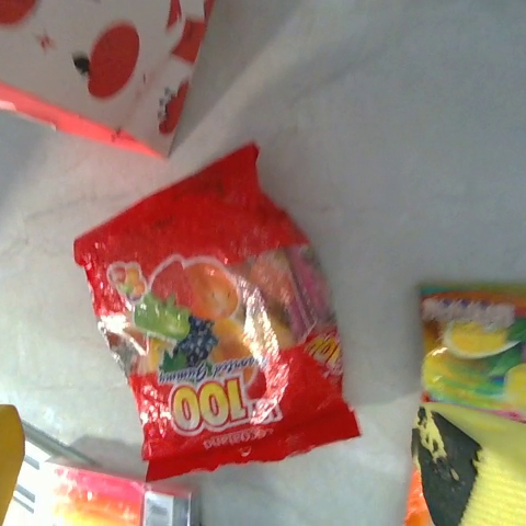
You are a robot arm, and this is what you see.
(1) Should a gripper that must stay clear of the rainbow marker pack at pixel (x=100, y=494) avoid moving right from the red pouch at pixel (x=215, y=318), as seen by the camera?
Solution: no
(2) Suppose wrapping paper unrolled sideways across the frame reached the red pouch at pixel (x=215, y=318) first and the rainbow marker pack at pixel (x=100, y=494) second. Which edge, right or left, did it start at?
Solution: right
